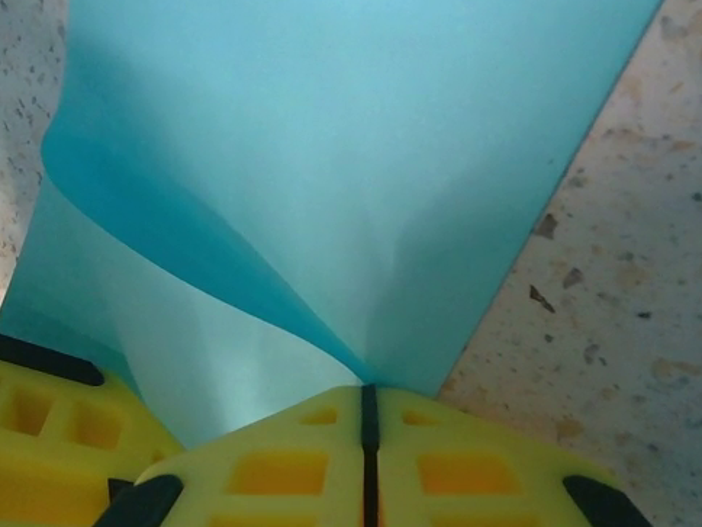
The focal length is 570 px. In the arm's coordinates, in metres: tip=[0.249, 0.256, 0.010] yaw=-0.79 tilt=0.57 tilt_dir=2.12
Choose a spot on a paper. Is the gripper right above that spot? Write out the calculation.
Paper: pixel (345, 61)
Going straight down, the gripper lands at: (380, 405)
Error right in the picture ≈ -0.005 m
Error up in the picture ≈ 0.057 m
Picture right, in the arm's axes = (cos(yaw), sin(yaw)) = (cos(-0.79), sin(-0.79)) = (0.704, -0.710)
Picture up, in the arm's axes = (-sin(yaw), cos(yaw)) = (0.710, 0.704)
Move = error right * picture right + error up * picture up = -0.005 * (0.704, -0.710) + 0.057 * (0.710, 0.704) = (0.037, 0.044) m
New position = tip + move = (0.249, 0.256) + (0.037, 0.044) = (0.286, 0.300) m
Distance to move = sqrt(0.037^2 + 0.044^2) = 0.057 m
Lined up (within 0.02 m)? 0.057 >= 0.02, so no
